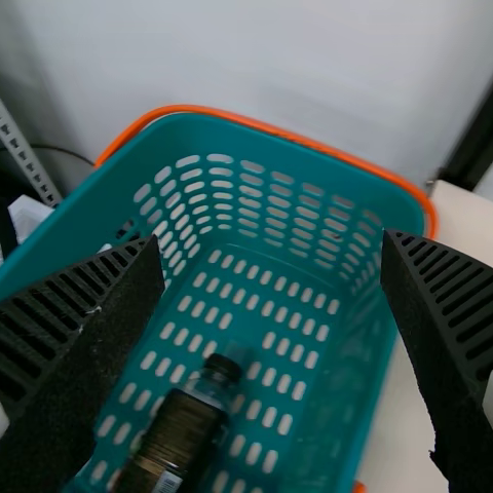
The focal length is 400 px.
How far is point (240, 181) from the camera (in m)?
0.421
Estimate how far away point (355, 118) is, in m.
0.475
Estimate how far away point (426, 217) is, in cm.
32.6
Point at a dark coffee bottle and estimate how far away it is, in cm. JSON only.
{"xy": [180, 437], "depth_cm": 34.4}
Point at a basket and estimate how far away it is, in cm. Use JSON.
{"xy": [359, 410], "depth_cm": 24.3}
